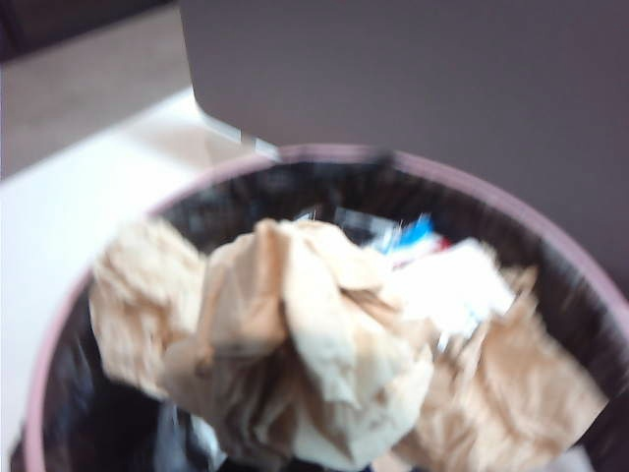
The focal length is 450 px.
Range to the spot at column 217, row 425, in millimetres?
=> 92 mm.
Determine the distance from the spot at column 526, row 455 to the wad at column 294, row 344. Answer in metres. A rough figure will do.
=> 0.12 m.
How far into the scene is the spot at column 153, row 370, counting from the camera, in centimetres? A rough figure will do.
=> 18 cm.
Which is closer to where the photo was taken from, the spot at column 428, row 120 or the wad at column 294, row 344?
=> The wad at column 294, row 344.
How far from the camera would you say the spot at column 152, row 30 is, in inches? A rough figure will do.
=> 112 in.
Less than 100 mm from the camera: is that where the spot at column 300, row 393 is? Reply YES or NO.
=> YES.
